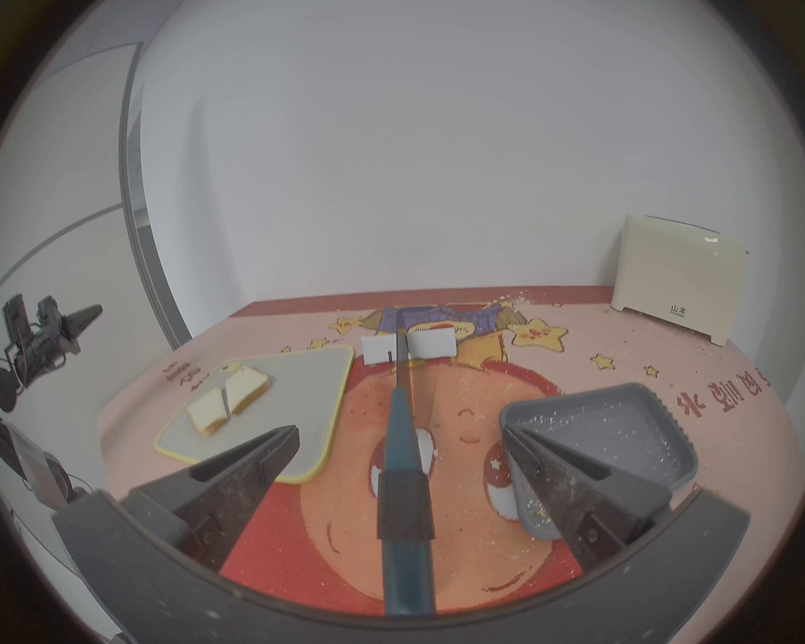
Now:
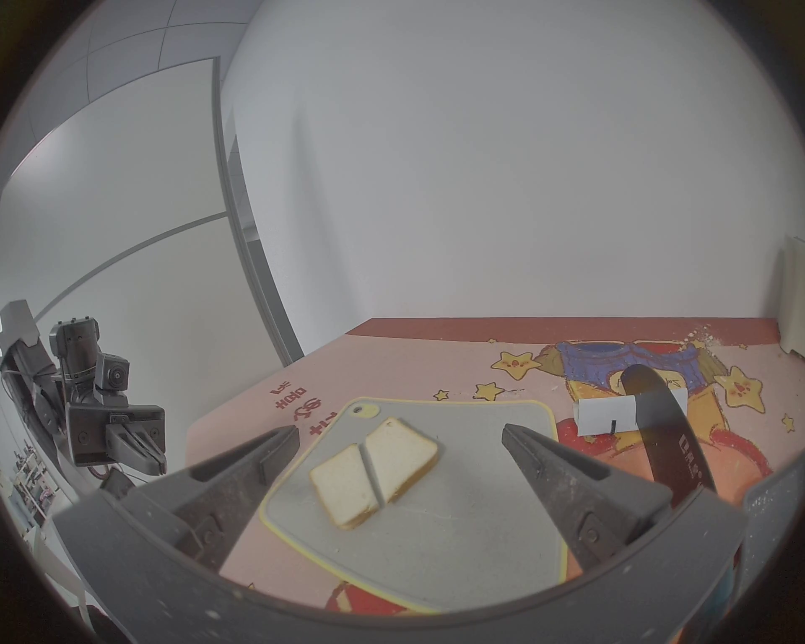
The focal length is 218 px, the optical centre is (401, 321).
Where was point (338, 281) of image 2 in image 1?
[222, 267]
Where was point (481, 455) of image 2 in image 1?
[297, 380]
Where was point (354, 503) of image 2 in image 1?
[211, 417]
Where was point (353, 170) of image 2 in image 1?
[238, 162]
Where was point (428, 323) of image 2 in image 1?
[297, 301]
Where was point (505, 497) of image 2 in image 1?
[303, 401]
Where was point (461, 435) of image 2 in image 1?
[289, 371]
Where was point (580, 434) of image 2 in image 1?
[366, 363]
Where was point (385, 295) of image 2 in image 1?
[263, 279]
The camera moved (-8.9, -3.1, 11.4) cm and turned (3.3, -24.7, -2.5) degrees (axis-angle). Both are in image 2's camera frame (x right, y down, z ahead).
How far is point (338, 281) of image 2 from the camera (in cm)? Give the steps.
Same point in image 1: (222, 267)
Lens distortion: too large to triangulate
Estimated depth ≈ 78.2 cm
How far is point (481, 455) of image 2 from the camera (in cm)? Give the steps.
Same point in image 1: (297, 380)
Lens distortion: too large to triangulate
Estimated depth ≈ 16.8 cm
